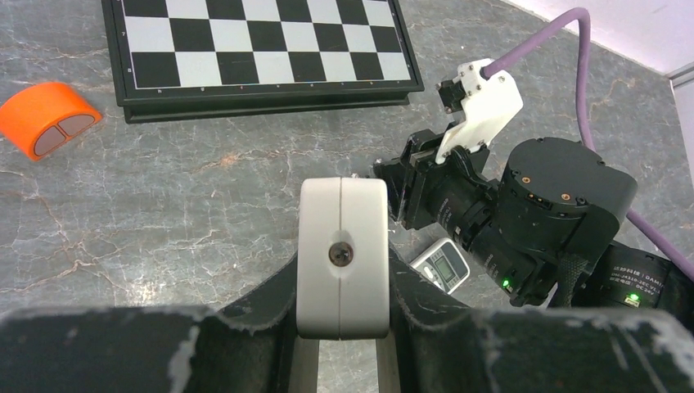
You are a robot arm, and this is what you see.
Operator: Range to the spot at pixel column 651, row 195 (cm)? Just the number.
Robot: 61
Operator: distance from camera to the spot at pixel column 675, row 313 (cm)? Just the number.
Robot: 21
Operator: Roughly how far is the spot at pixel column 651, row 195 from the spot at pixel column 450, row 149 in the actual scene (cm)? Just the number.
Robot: 55
